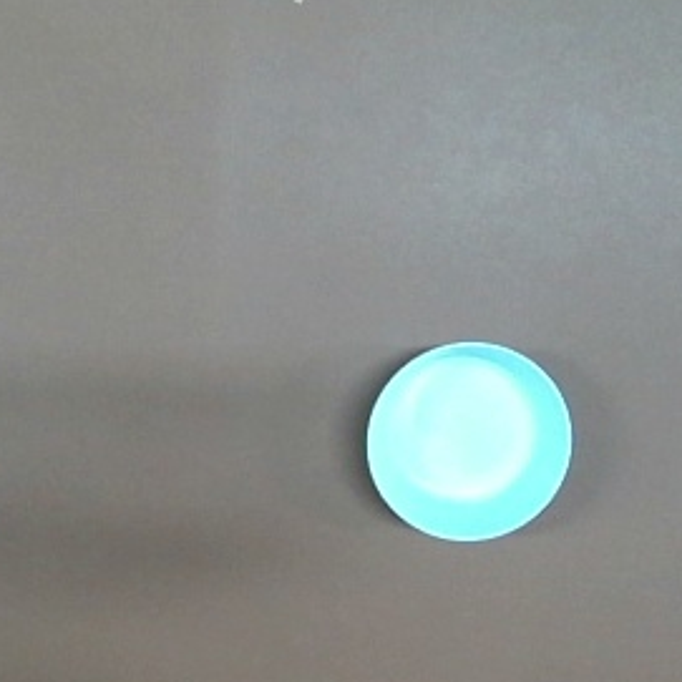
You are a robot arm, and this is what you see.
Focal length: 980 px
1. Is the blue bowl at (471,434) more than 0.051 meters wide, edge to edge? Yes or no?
Yes
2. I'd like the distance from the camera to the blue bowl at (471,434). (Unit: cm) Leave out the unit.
61.0
